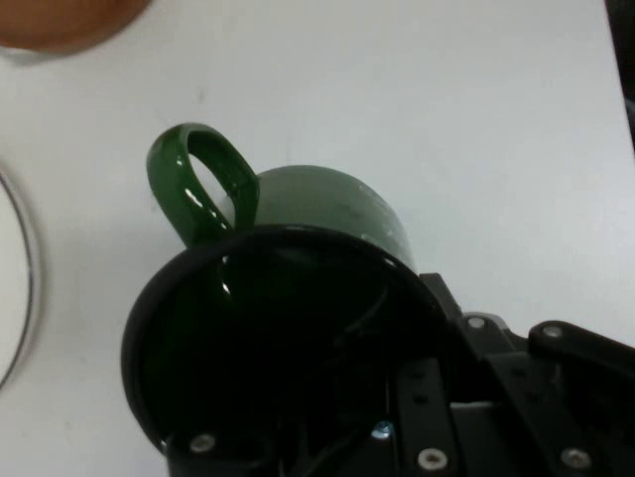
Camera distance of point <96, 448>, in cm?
Approximately 32.3 centimetres
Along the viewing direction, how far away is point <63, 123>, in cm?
Approximately 32.4 centimetres
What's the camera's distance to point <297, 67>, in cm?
Approximately 30.6 centimetres
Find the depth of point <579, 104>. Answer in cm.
Approximately 28.7 centimetres
